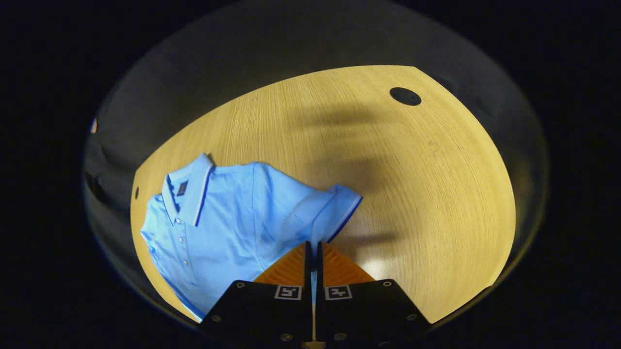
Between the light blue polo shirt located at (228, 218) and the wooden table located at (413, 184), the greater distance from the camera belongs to the light blue polo shirt.
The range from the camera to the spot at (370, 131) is 170 mm.
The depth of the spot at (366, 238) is 130 mm.
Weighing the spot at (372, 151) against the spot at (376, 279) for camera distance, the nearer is the spot at (376, 279).
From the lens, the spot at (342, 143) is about 172 mm away.
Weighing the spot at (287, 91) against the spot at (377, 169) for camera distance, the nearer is the spot at (377, 169).
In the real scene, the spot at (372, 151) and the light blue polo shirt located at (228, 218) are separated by 191 mm, point to point.
